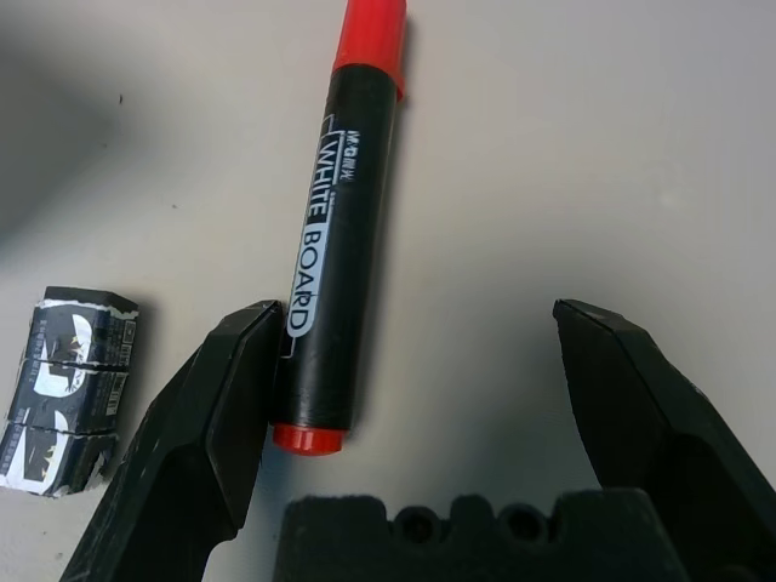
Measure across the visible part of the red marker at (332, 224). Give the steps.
Actual size ≈ 1.8 cm
Edge pixels: (305, 220), (380, 232)
Size in pixels = √((380 - 305)² + (232 - 220)²) = 76 px
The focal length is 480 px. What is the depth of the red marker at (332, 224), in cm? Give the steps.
Depth = focal length × actual size / size in pixels = 480 × 1.8 / 76 = 11.4 cm
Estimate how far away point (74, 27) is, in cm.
13.1
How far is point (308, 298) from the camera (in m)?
0.104
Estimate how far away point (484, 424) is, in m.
0.114
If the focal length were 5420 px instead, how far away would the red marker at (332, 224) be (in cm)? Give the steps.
Depth = focal length × actual size / size in pixels = 5420 × 1.8 / 76 = 128.4 cm
